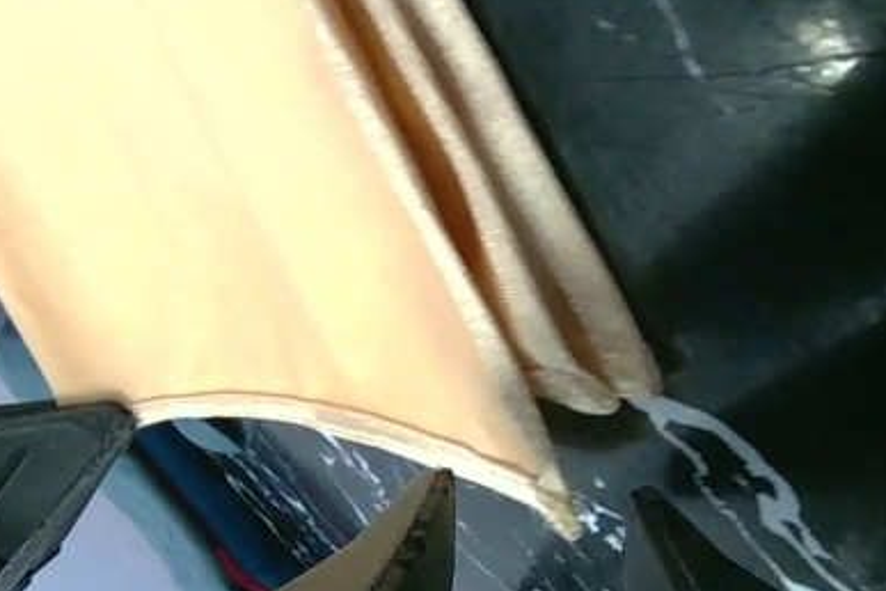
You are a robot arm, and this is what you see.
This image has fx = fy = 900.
How far are you from the fabric near 177,65? Measure from the fingertips.

101 mm

